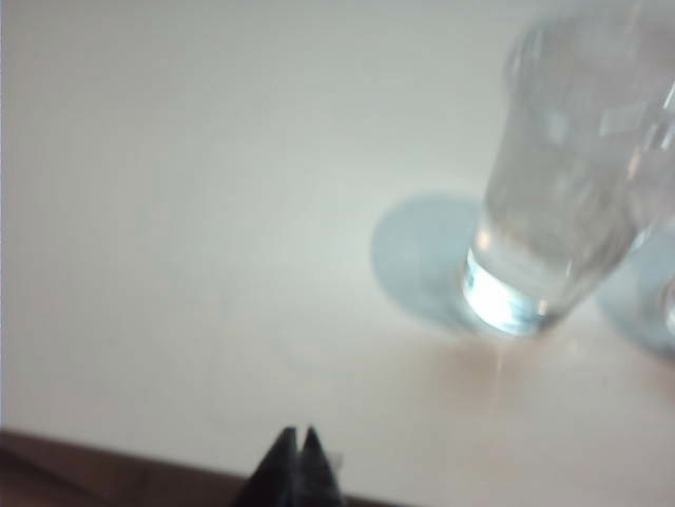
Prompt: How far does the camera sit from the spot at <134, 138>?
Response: Depth: 35.4 cm.

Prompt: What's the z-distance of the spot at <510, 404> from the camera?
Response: Estimated at 25.7 cm.

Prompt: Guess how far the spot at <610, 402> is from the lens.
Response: Looks like 25.9 cm.

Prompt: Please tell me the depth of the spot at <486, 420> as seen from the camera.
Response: 25.1 cm, roughly.

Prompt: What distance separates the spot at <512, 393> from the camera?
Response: It's about 26.0 cm away.

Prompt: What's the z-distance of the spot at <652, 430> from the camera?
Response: Maybe 25.2 cm.

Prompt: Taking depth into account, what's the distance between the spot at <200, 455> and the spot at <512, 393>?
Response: That's roughly 16.4 cm.

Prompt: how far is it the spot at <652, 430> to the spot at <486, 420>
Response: Estimated: 8.7 cm.

